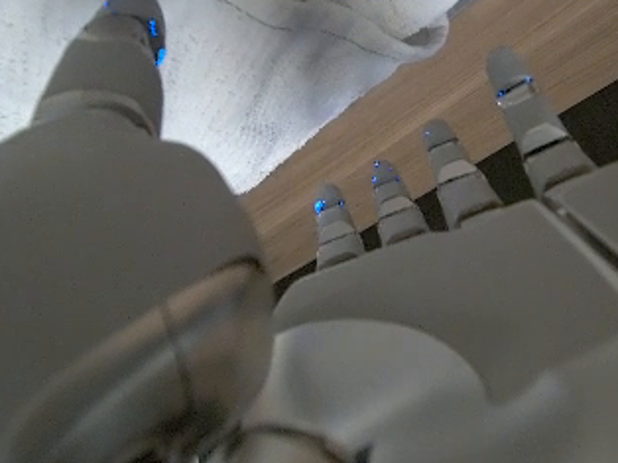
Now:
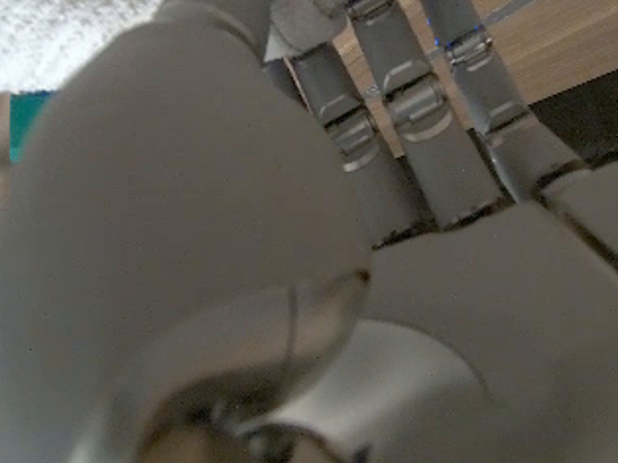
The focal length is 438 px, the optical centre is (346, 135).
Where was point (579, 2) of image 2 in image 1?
[406, 99]
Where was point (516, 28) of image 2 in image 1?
[352, 128]
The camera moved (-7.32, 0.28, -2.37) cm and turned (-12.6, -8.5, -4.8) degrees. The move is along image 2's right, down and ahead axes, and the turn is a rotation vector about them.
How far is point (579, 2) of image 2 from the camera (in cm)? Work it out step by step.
In image 1: (406, 99)
Lens distortion: small, but non-square pixels can throw off triangulation
Depth ≈ 30.6 cm
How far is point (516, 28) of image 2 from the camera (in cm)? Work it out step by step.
In image 1: (352, 128)
Lens distortion: small, but non-square pixels can throw off triangulation
Depth ≈ 32.7 cm
